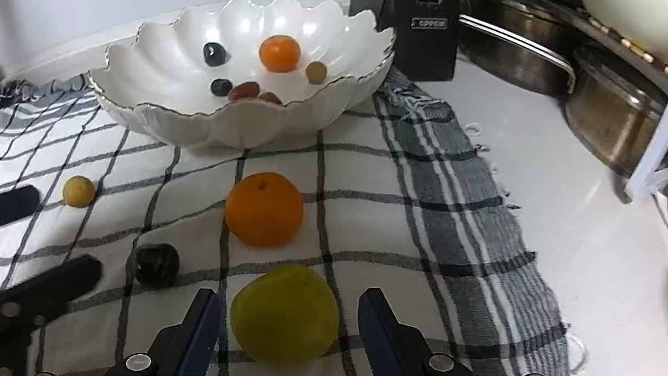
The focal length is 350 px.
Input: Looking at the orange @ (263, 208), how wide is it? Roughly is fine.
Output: 5 centimeters, roughly.
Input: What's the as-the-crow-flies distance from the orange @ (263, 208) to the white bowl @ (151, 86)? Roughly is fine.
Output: Looks like 23 centimeters.
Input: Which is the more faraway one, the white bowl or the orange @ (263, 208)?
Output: The white bowl is more distant.
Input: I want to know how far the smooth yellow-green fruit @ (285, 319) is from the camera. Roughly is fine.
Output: The camera is 14 centimeters from the smooth yellow-green fruit @ (285, 319).
